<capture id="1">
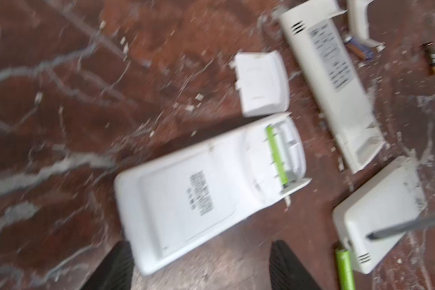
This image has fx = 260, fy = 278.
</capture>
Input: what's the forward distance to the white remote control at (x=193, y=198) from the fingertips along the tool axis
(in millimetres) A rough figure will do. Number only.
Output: 60
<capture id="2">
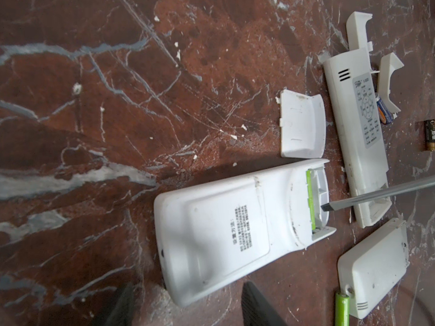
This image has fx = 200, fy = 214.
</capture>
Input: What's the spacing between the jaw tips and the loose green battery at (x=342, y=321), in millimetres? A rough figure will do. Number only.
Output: 179
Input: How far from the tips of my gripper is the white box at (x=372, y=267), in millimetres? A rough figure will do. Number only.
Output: 198
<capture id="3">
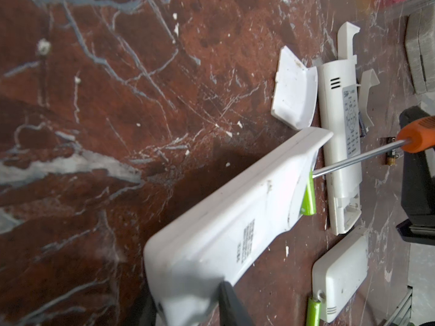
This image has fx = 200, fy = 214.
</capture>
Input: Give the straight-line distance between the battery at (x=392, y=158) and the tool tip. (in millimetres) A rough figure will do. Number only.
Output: 416
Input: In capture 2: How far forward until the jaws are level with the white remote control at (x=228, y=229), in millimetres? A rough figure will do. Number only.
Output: 27
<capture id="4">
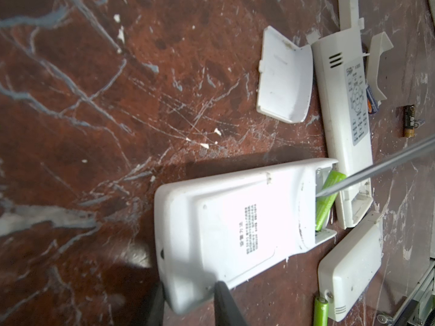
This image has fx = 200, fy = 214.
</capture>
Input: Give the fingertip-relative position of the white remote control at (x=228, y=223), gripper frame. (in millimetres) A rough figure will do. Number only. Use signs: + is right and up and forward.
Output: (20, 28, 14)
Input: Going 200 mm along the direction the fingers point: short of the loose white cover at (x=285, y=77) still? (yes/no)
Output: no
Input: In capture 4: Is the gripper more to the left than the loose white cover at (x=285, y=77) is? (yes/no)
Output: yes
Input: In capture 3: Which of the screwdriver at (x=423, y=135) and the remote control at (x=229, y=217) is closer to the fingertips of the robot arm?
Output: remote control
